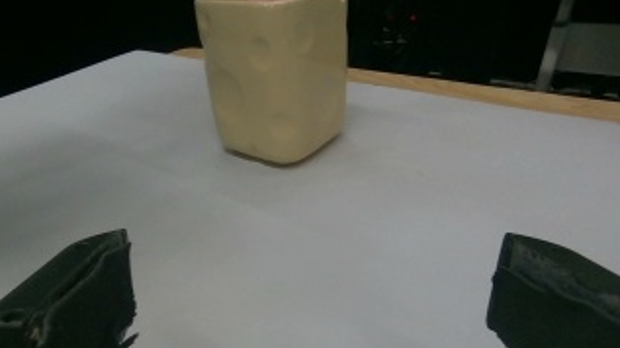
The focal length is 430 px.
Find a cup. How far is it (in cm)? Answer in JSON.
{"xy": [278, 77], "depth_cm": 26.5}
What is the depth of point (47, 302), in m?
0.065
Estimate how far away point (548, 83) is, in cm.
142.4
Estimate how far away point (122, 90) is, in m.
0.493
